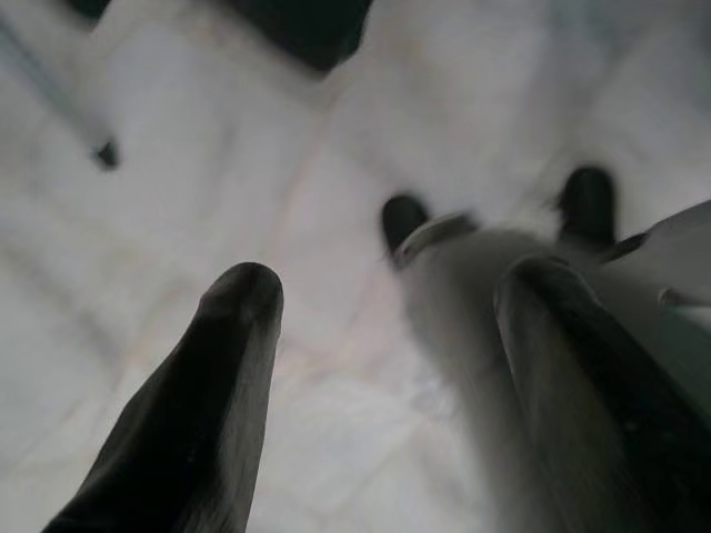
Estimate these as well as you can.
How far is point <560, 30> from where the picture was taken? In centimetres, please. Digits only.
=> 51.8
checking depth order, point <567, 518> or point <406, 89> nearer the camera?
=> point <567, 518>
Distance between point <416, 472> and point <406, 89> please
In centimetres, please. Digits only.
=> 51.6
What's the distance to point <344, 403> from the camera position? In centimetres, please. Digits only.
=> 61.4
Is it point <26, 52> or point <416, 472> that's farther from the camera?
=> point <416, 472>
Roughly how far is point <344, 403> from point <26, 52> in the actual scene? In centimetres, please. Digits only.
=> 54.9
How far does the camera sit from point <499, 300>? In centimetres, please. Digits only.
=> 10.4
